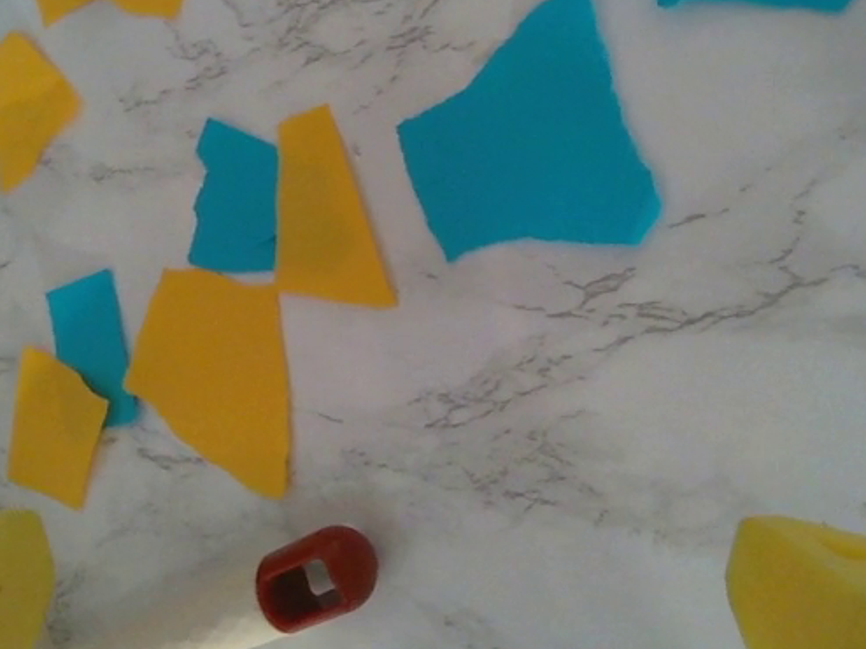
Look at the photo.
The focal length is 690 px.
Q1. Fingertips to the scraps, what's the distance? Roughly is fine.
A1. 129 mm.

